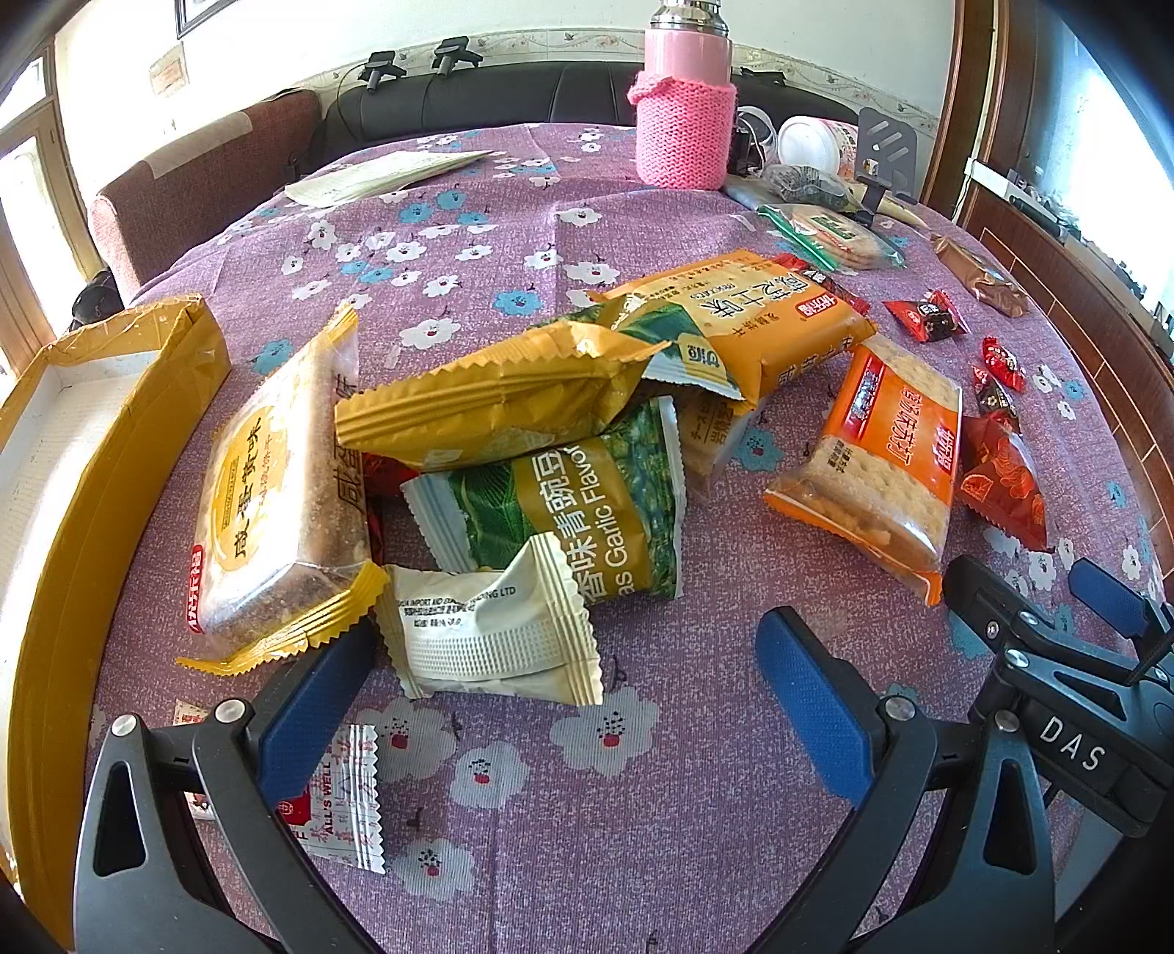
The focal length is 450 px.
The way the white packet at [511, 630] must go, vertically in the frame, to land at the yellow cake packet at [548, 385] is up.
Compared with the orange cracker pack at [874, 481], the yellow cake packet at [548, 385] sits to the left in the photo.
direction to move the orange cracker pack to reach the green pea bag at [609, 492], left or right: left
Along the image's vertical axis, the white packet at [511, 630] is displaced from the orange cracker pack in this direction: down.
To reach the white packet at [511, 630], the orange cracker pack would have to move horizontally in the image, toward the left.
